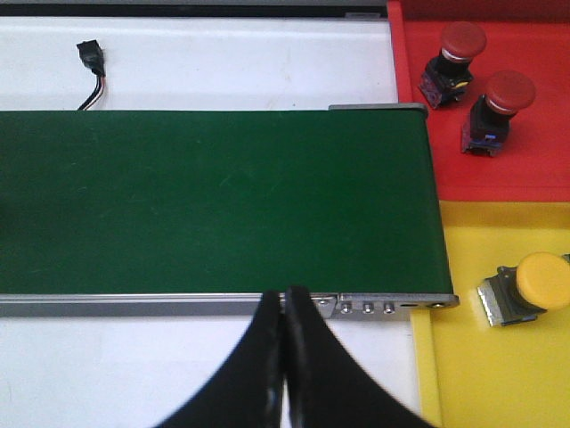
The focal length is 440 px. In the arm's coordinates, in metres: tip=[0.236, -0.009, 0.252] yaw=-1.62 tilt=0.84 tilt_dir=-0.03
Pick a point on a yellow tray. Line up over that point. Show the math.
Yellow tray: at (499, 374)
Spot straight below the gripper: (302, 396)
Offset right in the picture ~ 0.147 m
Offset up in the picture ~ 0.012 m
Picture right, in the arm's axes = (cos(yaw), sin(yaw)) = (cos(-1.62), sin(-1.62)) = (-0.049, -0.999)
Picture up, in the arm's axes = (-sin(yaw), cos(yaw)) = (0.999, -0.049)
Move = offset right * picture right + offset up * picture up = 0.147 * (-0.049, -0.999) + 0.012 * (0.999, -0.049) = (0.005, -0.147) m
Goal = tip + move = (0.236, -0.009) + (0.005, -0.147) = (0.241, -0.156) m
Distance to move = sqrt(0.005**2 + (-0.147)**2) = 0.147 m
Lined up already (within 0.02 m)? 0.147 >= 0.02, so no
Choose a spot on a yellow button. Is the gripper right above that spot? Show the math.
Yellow button: at (530, 285)
Spot straight below the gripper: (302, 396)
Offset right in the picture ~ 0.148 m
Offset up in the picture ~ 0.056 m
Picture right, in the arm's axes = (cos(yaw), sin(yaw)) = (cos(-1.62), sin(-1.62)) = (-0.049, -0.999)
Picture up, in the arm's axes = (-sin(yaw), cos(yaw)) = (0.999, -0.049)
Move = offset right * picture right + offset up * picture up = 0.148 * (-0.049, -0.999) + 0.056 * (0.999, -0.049) = (0.049, -0.151) m
Goal = tip + move = (0.236, -0.009) + (0.049, -0.151) = (0.285, -0.160) m
Distance to move = sqrt(0.049**2 + (-0.151)**2) = 0.159 m
Lined up (within 0.02 m)? 0.159 >= 0.02, so no
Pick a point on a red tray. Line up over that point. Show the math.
Red tray: at (525, 152)
Spot straight below the gripper: (302, 396)
Offset right in the picture ~ 0.215 m
Offset up in the picture ~ 0.204 m
Picture right, in the arm's axes = (cos(yaw), sin(yaw)) = (cos(-1.62), sin(-1.62)) = (-0.049, -0.999)
Picture up, in the arm's axes = (-sin(yaw), cos(yaw)) = (0.999, -0.049)
Move = offset right * picture right + offset up * picture up = 0.215 * (-0.049, -0.999) + 0.204 * (0.999, -0.049) = (0.193, -0.225) m
Goal = tip + move = (0.236, -0.009) + (0.193, -0.225) = (0.429, -0.234) m
Distance to move = sqrt(0.193**2 + (-0.225)**2) = 0.296 m
Lined up already (within 0.02 m)? 0.296 >= 0.02, so no
